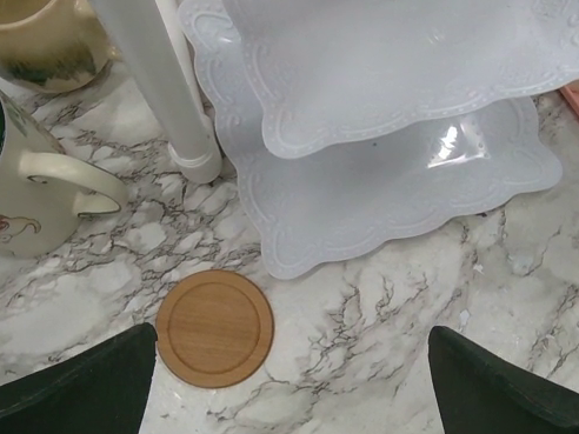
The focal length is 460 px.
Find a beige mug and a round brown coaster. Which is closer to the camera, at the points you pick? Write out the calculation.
Beige mug: at (42, 40), depth ≈ 30.7 cm
Round brown coaster: at (215, 320), depth ≈ 35.3 cm
Compare the depths: 30.7 < 35.3
Answer: beige mug
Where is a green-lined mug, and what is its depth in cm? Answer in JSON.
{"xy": [11, 195], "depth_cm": 27.9}
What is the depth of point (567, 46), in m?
0.243
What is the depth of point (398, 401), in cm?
35.2
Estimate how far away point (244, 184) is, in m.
0.355
